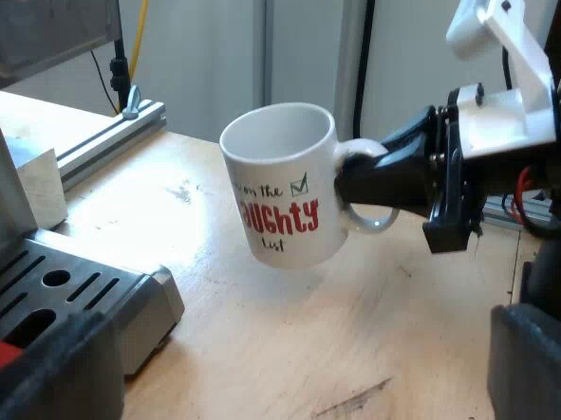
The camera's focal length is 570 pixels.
Measured in 3D, the distance from the aluminium rail at (112, 132) to the spot at pixel (251, 72) is 73.5 centimeters.
Measured in 3D, the distance from the spot at pixel (198, 412) to the white block at (36, 184) is 26.3 centimeters.
Measured in 3D, the distance from the wooden table at (269, 359) to the white mug at (283, 184) is 14.4 centimeters.
